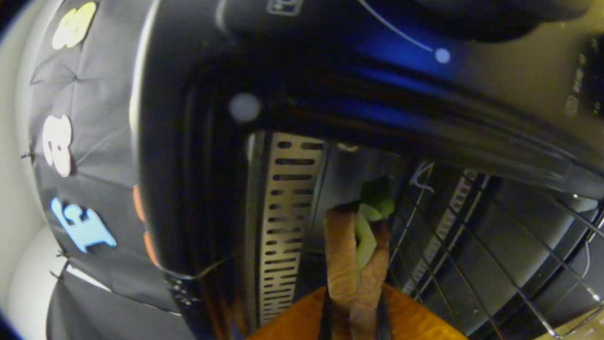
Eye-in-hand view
<question>Let me know the depth of the point at (165, 333).</question>
<answer>~66.9 centimeters</answer>
<question>What's the z-distance of the point at (168, 324) from the camera?</question>
<answer>~68.7 centimeters</answer>
<question>how far apart the point at (168, 324) and the point at (161, 304)</question>
<answer>~10.1 centimeters</answer>
<question>What is the distance between the camera and the point at (136, 219)?</question>
<answer>~67.0 centimeters</answer>
<question>distance camera the point at (161, 304)</question>
<answer>~69.7 centimeters</answer>
